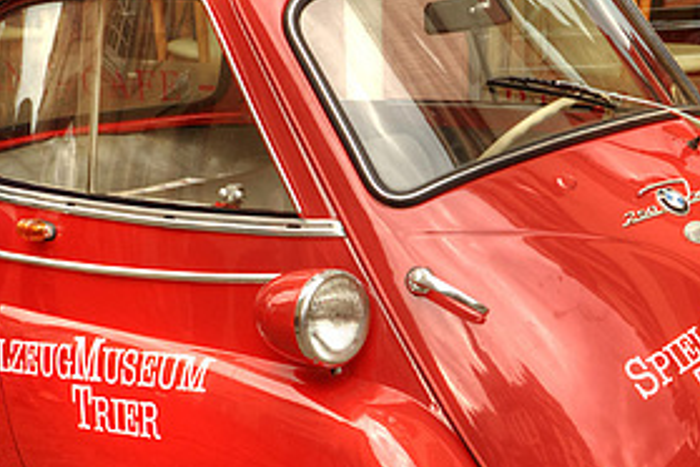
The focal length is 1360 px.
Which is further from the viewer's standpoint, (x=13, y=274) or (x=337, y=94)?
(x=13, y=274)

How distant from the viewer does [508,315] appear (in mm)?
2805

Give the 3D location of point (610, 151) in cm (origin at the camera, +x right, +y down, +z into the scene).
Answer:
(62, -19, 323)

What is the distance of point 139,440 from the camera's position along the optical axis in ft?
10.6

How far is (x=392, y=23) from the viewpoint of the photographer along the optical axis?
3.18m

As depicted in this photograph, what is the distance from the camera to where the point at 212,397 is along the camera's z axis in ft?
9.99

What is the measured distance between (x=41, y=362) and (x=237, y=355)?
25.7 inches

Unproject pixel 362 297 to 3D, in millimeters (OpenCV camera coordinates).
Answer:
(27, 134, 2854)

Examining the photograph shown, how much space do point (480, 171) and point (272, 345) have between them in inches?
23.8

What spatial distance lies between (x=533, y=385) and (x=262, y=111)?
89 centimetres

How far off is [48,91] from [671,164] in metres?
1.65

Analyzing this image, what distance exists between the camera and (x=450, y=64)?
10.6 feet

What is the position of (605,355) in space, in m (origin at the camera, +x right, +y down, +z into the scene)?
(0.53, 0.25, 2.78)

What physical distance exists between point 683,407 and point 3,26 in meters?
2.20

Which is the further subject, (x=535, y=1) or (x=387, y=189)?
(x=535, y=1)

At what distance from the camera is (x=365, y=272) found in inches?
114

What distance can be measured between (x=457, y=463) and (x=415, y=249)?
0.47 meters

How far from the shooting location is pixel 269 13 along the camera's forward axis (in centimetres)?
311

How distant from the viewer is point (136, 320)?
330 centimetres

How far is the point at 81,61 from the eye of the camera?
3.61m
